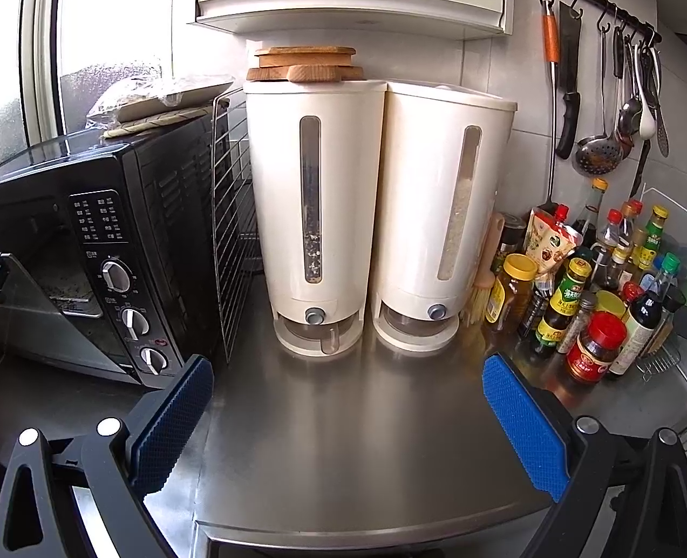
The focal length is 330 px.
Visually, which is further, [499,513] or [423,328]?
[423,328]

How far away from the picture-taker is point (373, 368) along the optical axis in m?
0.49

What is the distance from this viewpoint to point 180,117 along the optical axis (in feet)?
1.00

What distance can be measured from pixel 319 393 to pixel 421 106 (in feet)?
1.28

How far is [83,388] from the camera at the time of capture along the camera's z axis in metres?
0.40

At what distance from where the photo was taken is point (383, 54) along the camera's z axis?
0.50 m

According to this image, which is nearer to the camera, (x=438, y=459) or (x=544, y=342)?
(x=438, y=459)

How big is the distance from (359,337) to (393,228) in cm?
20.5

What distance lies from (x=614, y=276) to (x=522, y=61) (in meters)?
0.44

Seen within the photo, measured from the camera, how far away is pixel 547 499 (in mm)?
293

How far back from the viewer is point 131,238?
0.877 feet

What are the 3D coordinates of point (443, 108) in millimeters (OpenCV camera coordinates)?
(104, -177, 302)

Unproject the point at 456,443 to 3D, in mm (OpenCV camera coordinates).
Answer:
(148, 219, 382)

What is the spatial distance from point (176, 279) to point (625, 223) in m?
0.79

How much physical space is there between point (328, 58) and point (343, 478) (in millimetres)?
492

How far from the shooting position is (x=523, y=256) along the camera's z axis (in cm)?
50.1

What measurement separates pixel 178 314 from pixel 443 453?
1.218 ft

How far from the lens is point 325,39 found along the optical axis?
1.582 feet

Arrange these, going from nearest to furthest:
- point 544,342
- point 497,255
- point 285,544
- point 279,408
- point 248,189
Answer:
1. point 285,544
2. point 279,408
3. point 544,342
4. point 497,255
5. point 248,189

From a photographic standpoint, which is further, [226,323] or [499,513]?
[226,323]

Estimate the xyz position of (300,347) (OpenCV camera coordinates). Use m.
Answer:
(-0.067, 0.107, 0.507)

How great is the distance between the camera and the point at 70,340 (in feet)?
1.18

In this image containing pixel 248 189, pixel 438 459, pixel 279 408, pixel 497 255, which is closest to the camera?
pixel 438 459
